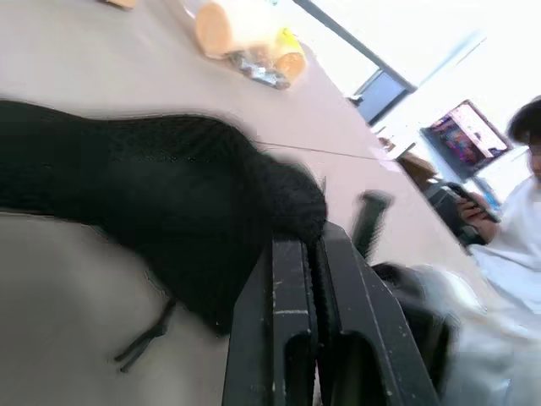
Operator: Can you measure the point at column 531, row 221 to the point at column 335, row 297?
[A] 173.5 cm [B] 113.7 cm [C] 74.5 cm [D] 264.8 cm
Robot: [B] 113.7 cm
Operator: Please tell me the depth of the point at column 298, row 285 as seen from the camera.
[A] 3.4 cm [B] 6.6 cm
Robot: [B] 6.6 cm
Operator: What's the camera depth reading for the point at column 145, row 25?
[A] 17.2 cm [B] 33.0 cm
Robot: [B] 33.0 cm
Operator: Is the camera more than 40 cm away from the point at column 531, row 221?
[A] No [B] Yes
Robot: [B] Yes
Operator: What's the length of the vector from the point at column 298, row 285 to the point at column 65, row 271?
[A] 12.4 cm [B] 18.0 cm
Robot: [A] 12.4 cm
